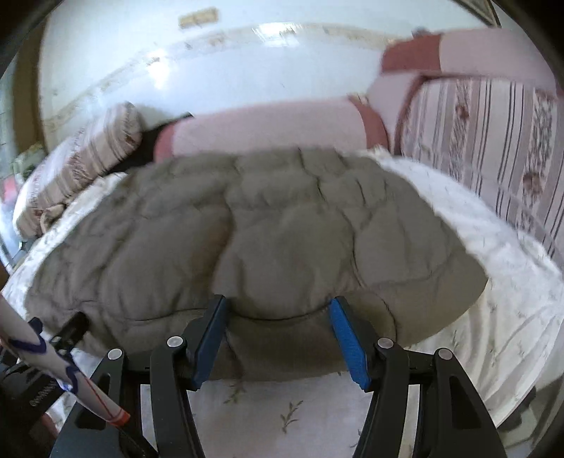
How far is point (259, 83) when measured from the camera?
2.385 ft

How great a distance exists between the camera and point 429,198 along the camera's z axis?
37.6cm

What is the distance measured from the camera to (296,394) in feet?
0.440

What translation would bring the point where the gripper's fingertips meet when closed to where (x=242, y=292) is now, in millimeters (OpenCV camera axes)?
(-24, -6, 1)

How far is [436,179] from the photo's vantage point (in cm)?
44.1

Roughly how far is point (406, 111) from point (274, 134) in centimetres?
47.2

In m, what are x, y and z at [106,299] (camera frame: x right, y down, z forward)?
(-0.133, 0.044, 0.124)

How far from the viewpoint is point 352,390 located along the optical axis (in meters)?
0.130

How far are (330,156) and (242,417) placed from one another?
329 millimetres

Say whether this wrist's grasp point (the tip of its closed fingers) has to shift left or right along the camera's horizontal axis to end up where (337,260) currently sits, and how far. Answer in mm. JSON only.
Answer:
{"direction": "right", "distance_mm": 39}

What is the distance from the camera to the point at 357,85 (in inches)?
29.15

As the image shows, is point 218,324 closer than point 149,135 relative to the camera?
Yes

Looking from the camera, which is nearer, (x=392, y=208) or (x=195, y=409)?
(x=195, y=409)

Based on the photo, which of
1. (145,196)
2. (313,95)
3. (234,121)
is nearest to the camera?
(145,196)

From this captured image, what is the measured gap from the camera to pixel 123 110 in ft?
1.795

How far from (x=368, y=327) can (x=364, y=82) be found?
1060mm

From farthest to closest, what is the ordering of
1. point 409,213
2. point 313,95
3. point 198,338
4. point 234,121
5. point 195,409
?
point 313,95 > point 234,121 > point 409,213 > point 195,409 > point 198,338

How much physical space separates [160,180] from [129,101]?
879 millimetres

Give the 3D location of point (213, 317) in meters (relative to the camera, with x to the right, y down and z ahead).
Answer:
(-0.030, 0.034, 0.093)

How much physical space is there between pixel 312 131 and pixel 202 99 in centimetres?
52.9

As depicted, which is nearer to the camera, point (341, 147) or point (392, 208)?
point (392, 208)

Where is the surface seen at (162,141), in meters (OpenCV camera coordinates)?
(-0.412, -0.358, 0.625)

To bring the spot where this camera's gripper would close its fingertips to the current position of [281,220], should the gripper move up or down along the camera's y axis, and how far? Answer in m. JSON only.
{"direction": "up", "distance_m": 0.054}

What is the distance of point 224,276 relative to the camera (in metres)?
0.138

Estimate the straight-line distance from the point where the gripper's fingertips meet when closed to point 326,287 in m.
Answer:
0.030

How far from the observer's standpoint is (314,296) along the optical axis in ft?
0.418

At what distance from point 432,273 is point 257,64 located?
961 mm
